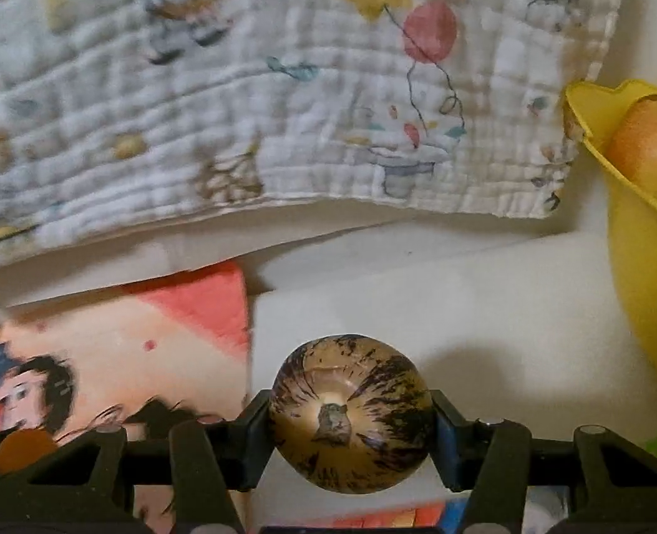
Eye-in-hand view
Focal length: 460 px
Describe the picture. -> A black gripper holds a round, streaked fruit above a pale surface, with a printed cloth, illustrated items and a yellow container around it.
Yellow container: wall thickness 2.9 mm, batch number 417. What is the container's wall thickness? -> 2.9 mm
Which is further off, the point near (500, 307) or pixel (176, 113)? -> the point near (500, 307)
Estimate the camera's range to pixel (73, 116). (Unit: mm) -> 182 mm
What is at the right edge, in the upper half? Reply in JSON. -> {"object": "yellow container with an orange round item in it"}
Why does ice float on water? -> Ice is less dense than liquid water.
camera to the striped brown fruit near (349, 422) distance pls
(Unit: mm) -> 113 mm
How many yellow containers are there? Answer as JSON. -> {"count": 1}
